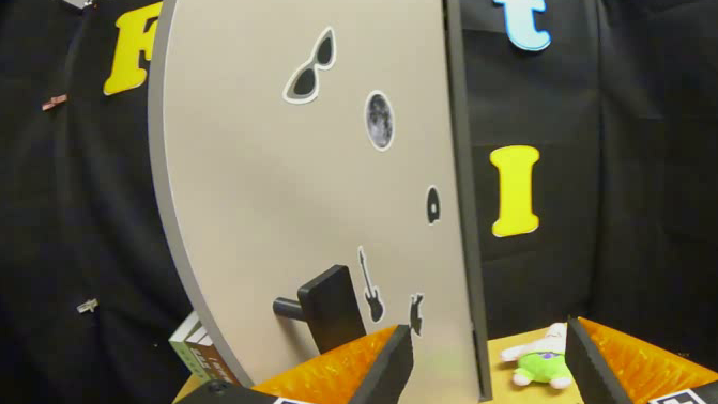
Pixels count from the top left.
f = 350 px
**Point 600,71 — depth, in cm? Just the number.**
88.2

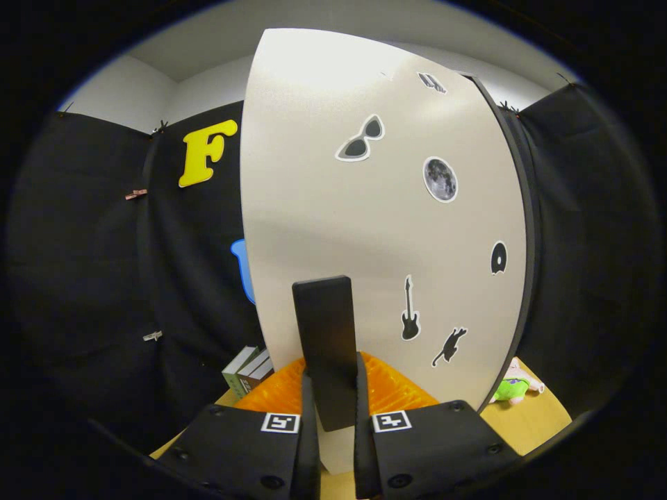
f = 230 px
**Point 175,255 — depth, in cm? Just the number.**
73.1

